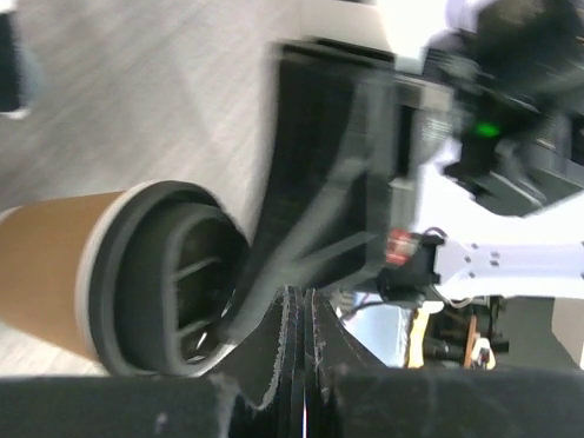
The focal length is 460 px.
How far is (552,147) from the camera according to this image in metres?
0.267

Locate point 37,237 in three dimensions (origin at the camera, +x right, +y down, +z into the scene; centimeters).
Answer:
(-10.4, 0.8, 19.2)

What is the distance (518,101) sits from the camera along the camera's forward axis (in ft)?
0.765

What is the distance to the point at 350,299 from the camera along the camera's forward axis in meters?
0.625

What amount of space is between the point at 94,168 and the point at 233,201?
0.482 feet

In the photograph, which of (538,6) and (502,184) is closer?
(538,6)

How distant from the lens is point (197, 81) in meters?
0.356

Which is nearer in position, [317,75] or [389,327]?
[317,75]

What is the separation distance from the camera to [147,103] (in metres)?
0.312

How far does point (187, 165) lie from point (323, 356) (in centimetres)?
28.5

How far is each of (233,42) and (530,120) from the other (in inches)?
9.86

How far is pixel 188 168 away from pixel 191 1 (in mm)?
121

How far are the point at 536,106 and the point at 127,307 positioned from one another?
0.719 feet

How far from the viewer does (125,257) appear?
17.1 centimetres

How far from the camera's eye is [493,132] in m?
0.267

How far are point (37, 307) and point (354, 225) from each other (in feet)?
0.448

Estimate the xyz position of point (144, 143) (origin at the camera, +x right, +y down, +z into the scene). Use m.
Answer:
(-0.097, -0.050, 0.310)

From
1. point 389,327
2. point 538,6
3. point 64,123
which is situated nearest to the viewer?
point 538,6

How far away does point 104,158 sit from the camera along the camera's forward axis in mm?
282

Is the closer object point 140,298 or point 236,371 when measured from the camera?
point 236,371

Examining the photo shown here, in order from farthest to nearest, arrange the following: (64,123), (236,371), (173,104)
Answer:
(173,104) → (64,123) → (236,371)

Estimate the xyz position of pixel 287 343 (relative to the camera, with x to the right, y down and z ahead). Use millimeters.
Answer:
(-1, 25, 93)

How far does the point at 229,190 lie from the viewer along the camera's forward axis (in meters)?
0.401
